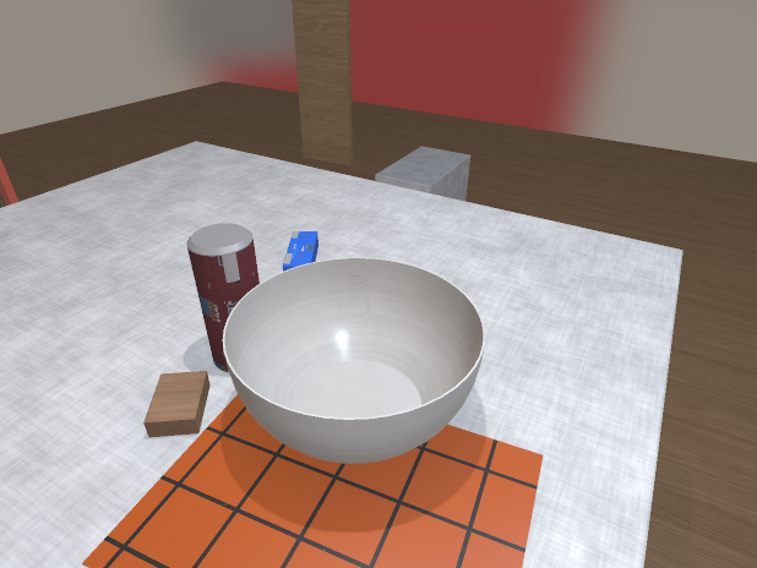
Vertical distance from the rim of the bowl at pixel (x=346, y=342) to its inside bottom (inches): 3.5 in
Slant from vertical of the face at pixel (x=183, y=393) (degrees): 90°
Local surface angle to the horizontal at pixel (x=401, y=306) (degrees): 69°
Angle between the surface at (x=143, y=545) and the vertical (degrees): 90°
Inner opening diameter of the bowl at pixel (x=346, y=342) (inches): 7.7 in
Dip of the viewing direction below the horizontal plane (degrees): 33°
